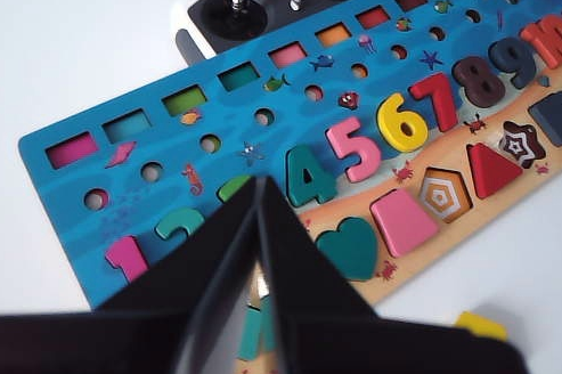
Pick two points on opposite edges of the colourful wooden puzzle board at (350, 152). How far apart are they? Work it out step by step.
True span ≈ 18.4 cm
Edges: (296, 23), (404, 280)
Span in the image = sqrt((404 - 296)^2 + (280 - 23)^2) = 279 px
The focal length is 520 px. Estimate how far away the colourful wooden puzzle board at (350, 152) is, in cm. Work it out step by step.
Depth = focal length * true span / span in the image = 520 * 18.4 / 279 = 34.3 cm
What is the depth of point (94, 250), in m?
0.27
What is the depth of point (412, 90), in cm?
35.6
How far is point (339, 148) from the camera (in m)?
0.32
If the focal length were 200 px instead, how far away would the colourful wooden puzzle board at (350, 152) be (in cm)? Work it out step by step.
Depth = focal length * true span / span in the image = 200 * 18.4 / 279 = 13.2 cm
